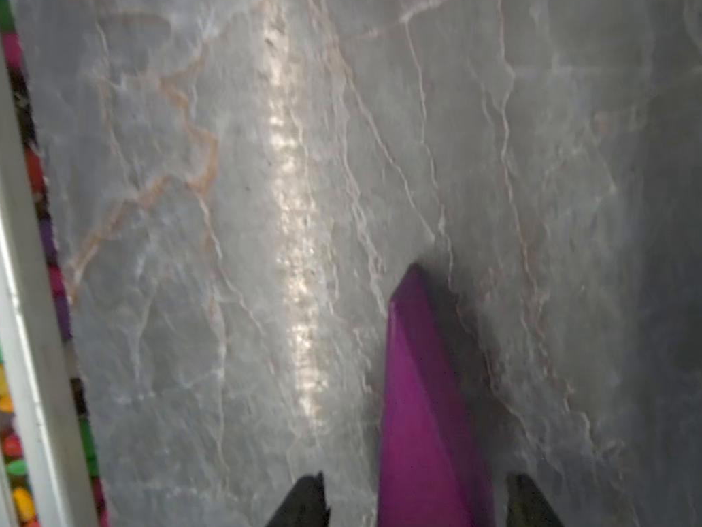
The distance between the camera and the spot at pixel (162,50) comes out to 4.3 inches.
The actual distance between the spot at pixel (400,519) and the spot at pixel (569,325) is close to 2.1 inches.
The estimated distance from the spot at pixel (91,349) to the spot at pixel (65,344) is 0.5 inches.
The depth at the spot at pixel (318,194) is 4.2 inches.
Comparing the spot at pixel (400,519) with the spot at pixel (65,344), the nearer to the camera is the spot at pixel (400,519).
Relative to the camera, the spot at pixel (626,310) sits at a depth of 3.7 inches.
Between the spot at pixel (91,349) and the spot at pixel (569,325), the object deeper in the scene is the spot at pixel (91,349).
